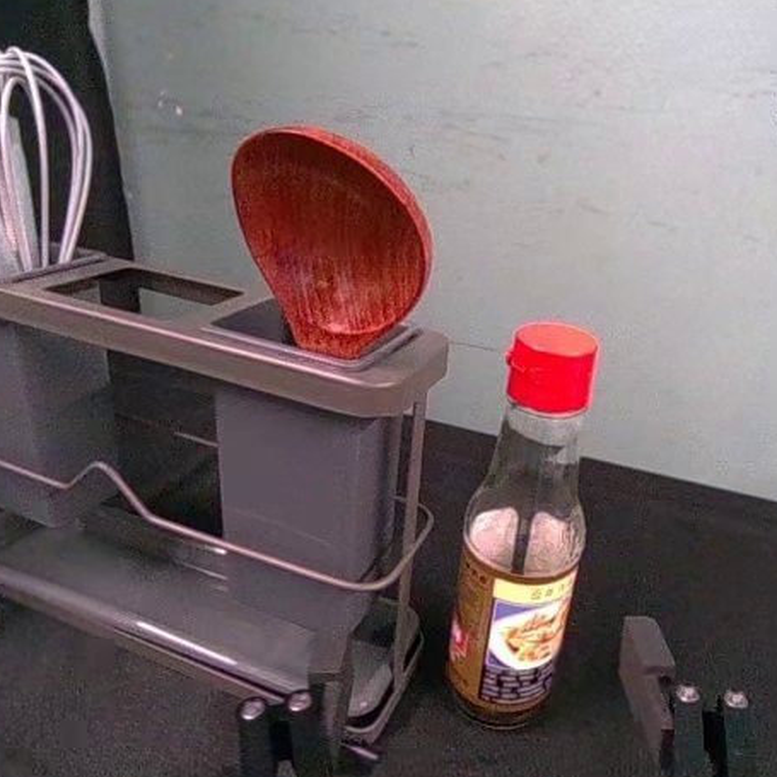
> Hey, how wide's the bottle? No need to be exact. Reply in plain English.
About 5 centimeters.
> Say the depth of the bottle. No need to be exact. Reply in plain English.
It's 24 centimeters away.
